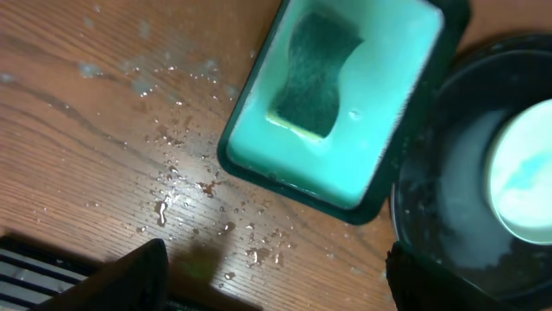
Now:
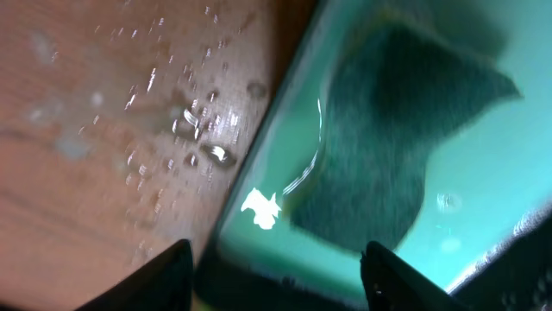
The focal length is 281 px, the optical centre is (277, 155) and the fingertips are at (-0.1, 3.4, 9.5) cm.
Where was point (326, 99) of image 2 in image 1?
[288, 48]
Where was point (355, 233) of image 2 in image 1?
[308, 112]
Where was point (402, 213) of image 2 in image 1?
[330, 107]
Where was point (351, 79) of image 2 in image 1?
[298, 35]
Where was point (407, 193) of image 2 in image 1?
[330, 95]
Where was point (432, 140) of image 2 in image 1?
[337, 66]
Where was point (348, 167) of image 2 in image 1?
[300, 79]
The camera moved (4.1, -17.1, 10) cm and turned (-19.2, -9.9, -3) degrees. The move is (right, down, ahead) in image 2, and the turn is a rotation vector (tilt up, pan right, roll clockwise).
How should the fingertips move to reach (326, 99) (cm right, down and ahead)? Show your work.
In image 1: (288, 48)
Lens distortion: small
With the camera's turn undone = (288, 48) rotated by (19.2, 9.9, 3) degrees = (356, -84)
Disparity in y = -84 - 99 = -183 px
Pixels from centre = -84 - 155 = -239 px
Depth = (focal length * move down - pixels from centre * move ahead) / disparity = (281 * (-17.1) - (-239) * 10) / (-183) = (-4805.1 - (-2390)) / (-183) = -2415.1 / (-183) = 13.2 cm
Right of the camera = (x - centre x) * depth / focal length = (326 - 277) * 13.2 / 281 = 2.3 cm
Down from the camera = (y - centre y) * depth / focal length = (99 - 155) * 13.2 / 281 = -2.6 cm
From the fingertips = (right, down, depth) - fingertips = (2.3, -2.6, 13.2) - (-0.1, 3.4, 9.5) = (2.4, -6.0, 3.7) cm
Between the fingers? no
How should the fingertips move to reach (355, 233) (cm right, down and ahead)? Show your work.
In image 1: (308, 112)
Lens distortion: small
With the camera's turn undone = (308, 112) rotated by (19.2, 9.9, 3) degrees = (371, 6)
Disparity in y = 6 - 233 = -227 px
Pixels from centre = 6 - 155 = -149 px
Depth = (focal length * move down - pixels from centre * move ahead) / disparity = (281 * (-17.1) - (-149) * 10) / (-227) = (-4805.1 - (-1490)) / (-227) = -3315.1 / (-227) = 14.6 cm
Right of the camera = (x - centre x) * depth / focal length = (355 - 277) * 14.6 / 281 = 4.1 cm
Down from the camera = (y - centre y) * depth / focal length = (233 - 155) * 14.6 / 281 = 4.1 cm
From the fingertips = (right, down, depth) - fingertips = (4.1, 4.1, 14.6) - (-0.1, 3.4, 9.5) = (4.2, 0.7, 5.1) cm
Between the fingers? no
